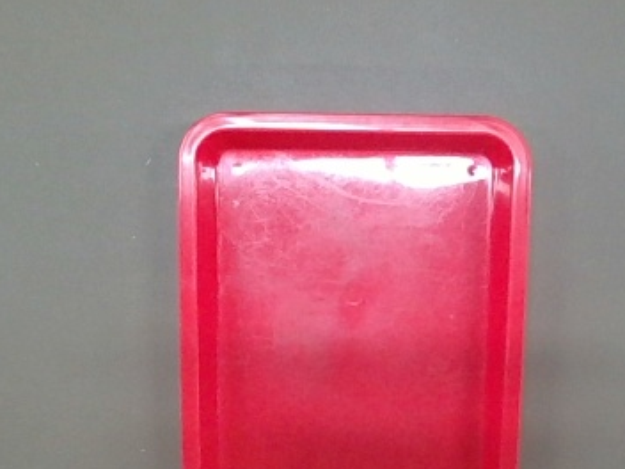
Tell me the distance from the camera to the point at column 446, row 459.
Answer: Approx. 545mm.
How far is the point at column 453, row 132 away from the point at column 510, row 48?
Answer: Approx. 86mm.
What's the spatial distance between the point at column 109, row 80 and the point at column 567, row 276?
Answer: Approx. 395mm.
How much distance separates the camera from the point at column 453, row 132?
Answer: Approx. 519mm.
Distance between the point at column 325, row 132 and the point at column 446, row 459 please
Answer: Approx. 279mm.
